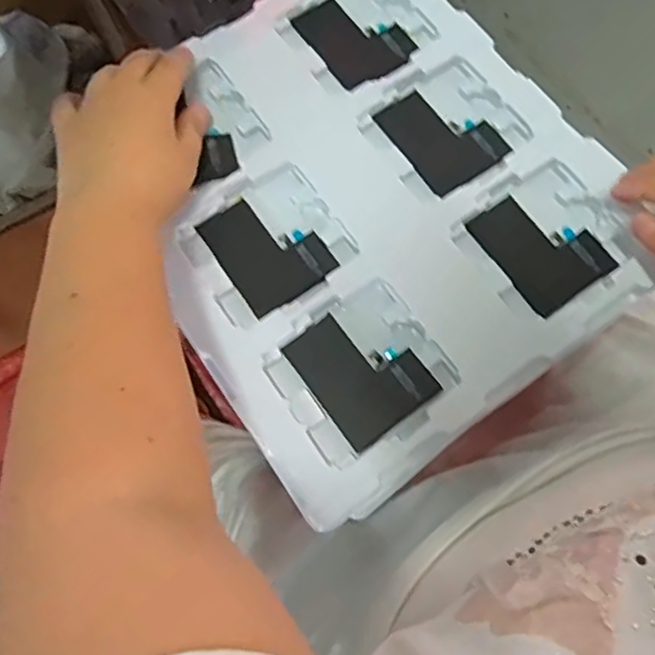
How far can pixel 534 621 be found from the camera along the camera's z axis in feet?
0.625

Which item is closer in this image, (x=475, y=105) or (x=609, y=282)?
(x=609, y=282)

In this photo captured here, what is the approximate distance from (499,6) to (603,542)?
4.222 feet

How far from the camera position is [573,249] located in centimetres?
40.7

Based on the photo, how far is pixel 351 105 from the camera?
17.22 inches

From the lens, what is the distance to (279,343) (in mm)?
392

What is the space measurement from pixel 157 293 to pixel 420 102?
23.3cm

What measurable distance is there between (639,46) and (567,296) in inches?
45.02

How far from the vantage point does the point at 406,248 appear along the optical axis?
1.329ft

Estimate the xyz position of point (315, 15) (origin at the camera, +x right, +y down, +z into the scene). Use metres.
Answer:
(-0.008, -0.223, 0.465)

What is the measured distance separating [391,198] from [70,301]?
8.25 inches

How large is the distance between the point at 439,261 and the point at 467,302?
0.031 meters

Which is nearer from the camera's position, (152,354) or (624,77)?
(152,354)

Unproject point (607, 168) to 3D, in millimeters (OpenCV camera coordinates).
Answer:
(185, -105, 428)

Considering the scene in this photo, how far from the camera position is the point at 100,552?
0.198m

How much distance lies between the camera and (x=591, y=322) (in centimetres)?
38.5

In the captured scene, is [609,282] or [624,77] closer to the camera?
[609,282]

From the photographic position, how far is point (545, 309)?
15.60 inches

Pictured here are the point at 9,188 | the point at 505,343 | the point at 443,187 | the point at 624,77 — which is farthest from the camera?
the point at 624,77

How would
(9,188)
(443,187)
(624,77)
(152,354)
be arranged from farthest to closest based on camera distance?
(624,77) > (9,188) > (443,187) > (152,354)

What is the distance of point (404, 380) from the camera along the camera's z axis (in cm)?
38.1

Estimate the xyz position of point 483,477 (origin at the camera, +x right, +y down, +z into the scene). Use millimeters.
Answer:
(103, 99, 437)
